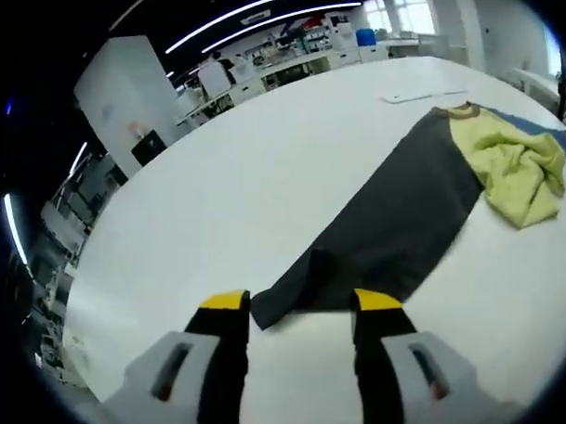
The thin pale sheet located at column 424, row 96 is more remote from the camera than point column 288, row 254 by 11.3cm.
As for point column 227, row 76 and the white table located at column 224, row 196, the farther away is point column 227, row 76.
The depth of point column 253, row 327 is 16.4cm.
